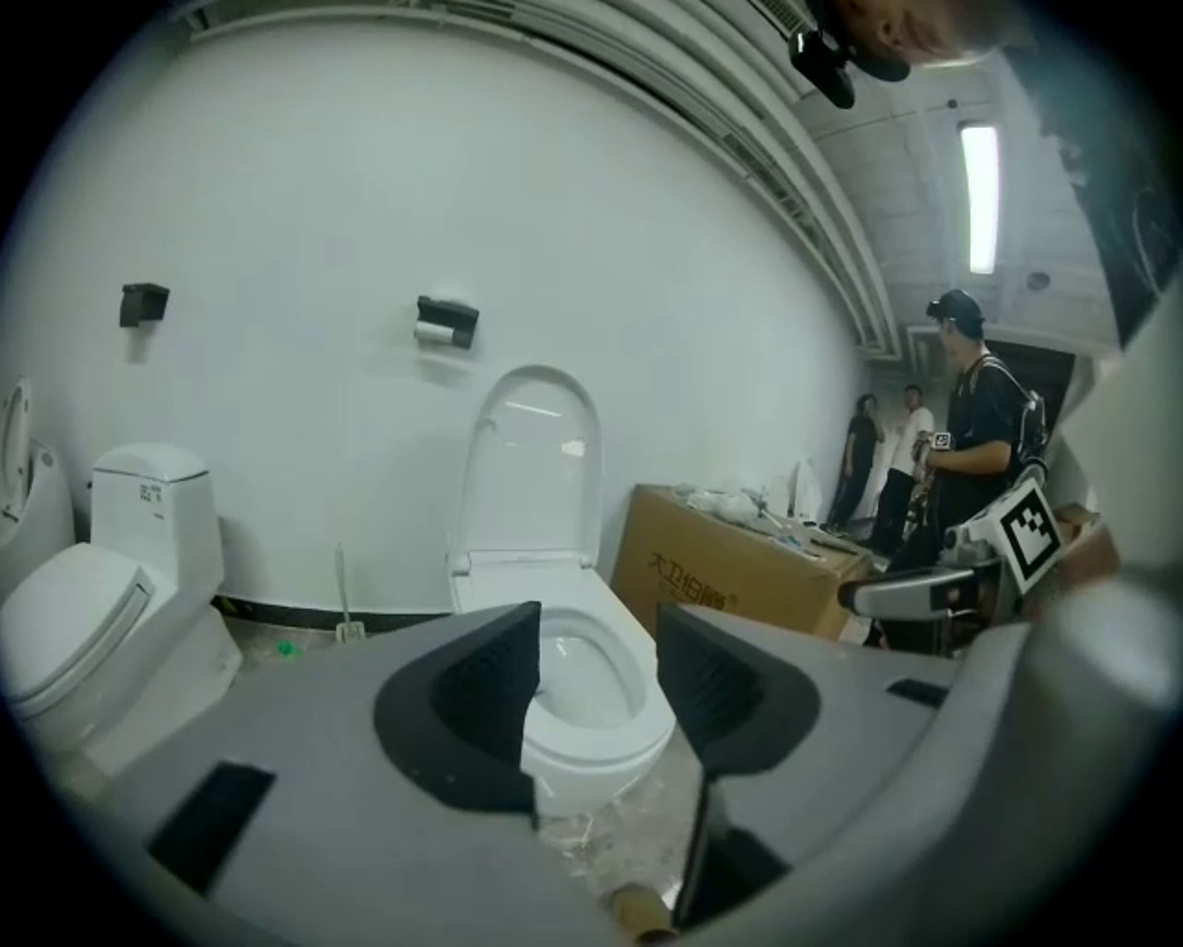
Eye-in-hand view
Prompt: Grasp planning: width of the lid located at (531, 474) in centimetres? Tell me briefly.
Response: The real width of the lid located at (531, 474) is roughly 35.4 cm.

